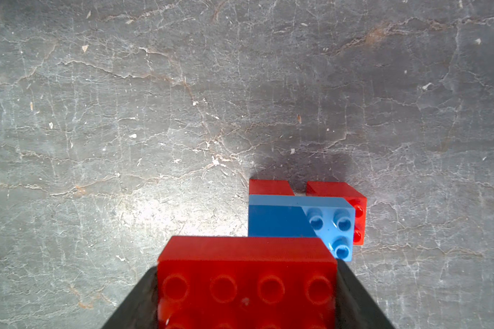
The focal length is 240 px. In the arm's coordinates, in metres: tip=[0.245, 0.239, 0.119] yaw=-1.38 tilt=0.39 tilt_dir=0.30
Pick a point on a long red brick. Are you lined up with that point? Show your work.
Long red brick: at (245, 297)
Where the gripper would land: (243, 286)
Gap right in the picture: about 0.001 m
Gap up in the picture: about 0.001 m
Picture right, in the arm's axes = (cos(yaw), sin(yaw)) = (cos(-1.38), sin(-1.38)) = (0.190, -0.982)
Picture up, in the arm's axes = (-sin(yaw), cos(yaw)) = (0.982, 0.190)
Move = gap right * picture right + gap up * picture up = 0.001 * (0.190, -0.982) + 0.001 * (0.982, 0.190) = (0.001, -0.001) m
Goal = tip + move = (0.245, 0.239) + (0.001, -0.001) = (0.246, 0.238) m
Distance to move = sqrt(0.001^2 + (-0.001)^2) = 0.001 m
Lined up (within 0.02 m)? 0.001 < 0.02, so yes
